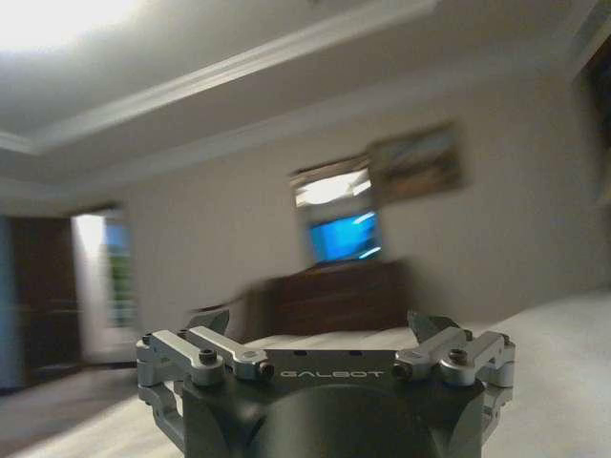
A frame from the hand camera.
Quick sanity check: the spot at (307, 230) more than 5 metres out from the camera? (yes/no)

No

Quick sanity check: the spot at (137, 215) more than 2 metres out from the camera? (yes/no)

Yes

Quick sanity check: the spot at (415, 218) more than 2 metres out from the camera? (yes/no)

Yes

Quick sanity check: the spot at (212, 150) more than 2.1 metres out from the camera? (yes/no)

Yes

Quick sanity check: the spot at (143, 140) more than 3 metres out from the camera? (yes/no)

Yes

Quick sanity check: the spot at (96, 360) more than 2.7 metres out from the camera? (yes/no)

Yes

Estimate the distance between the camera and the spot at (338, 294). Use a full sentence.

The range from the camera to the spot at (338, 294) is 3.05 metres.

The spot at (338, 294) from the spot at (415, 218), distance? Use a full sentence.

Going straight from the spot at (338, 294) to the spot at (415, 218) covers 0.98 metres.

